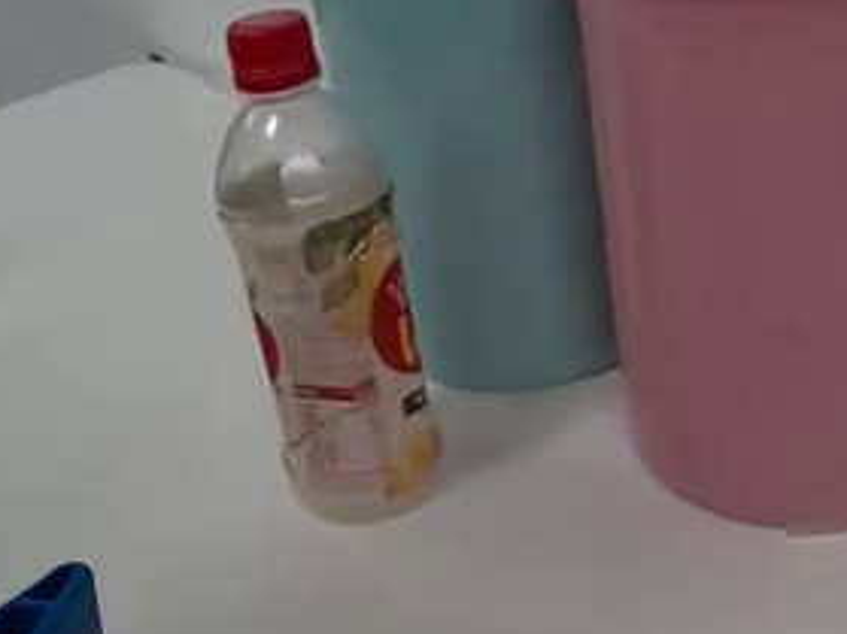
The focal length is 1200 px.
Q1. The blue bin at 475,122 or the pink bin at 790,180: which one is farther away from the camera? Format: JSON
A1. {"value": "blue bin"}

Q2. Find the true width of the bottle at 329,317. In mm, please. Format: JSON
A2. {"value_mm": 60}

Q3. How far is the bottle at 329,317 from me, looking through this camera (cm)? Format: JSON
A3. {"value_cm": 45.3}

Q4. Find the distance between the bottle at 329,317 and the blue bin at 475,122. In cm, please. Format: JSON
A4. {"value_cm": 10.8}

